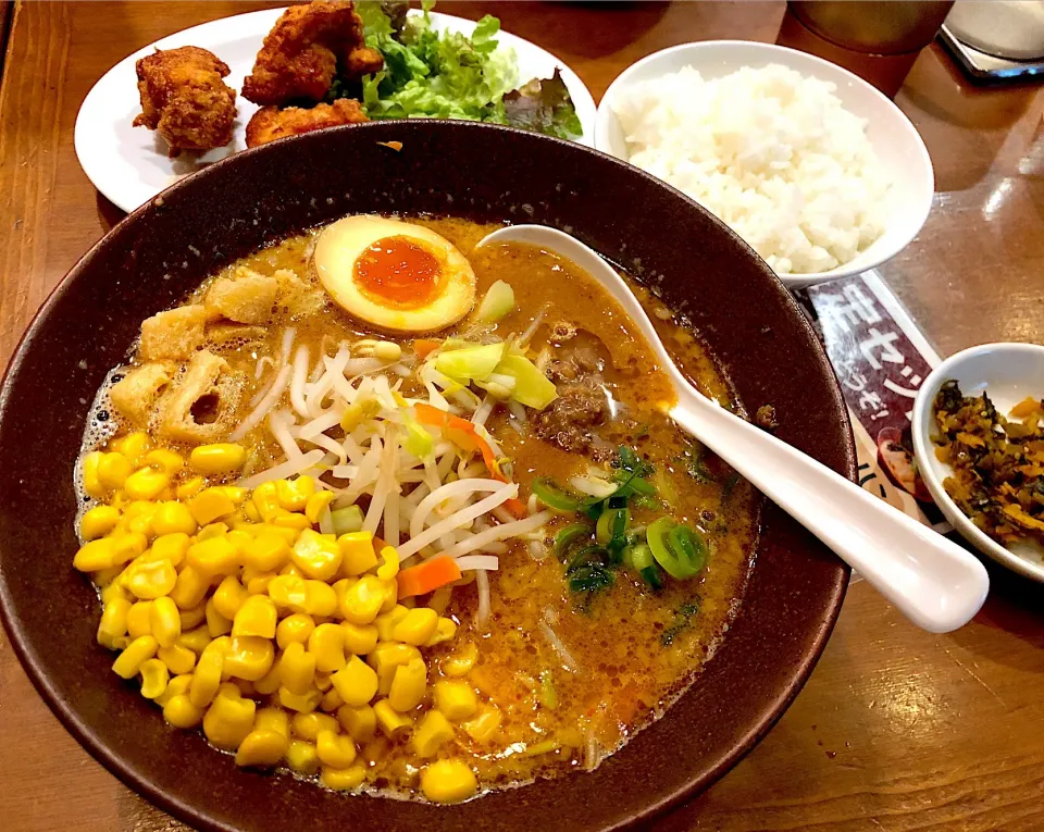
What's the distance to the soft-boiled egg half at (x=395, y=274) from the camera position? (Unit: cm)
28.2 cm

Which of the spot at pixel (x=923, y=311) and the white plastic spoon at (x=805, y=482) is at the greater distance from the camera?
the spot at pixel (x=923, y=311)

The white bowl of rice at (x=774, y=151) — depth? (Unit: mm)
335 mm

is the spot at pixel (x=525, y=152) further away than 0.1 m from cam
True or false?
true

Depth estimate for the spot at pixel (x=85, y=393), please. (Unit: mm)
244 mm

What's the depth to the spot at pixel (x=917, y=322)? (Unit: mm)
340 mm

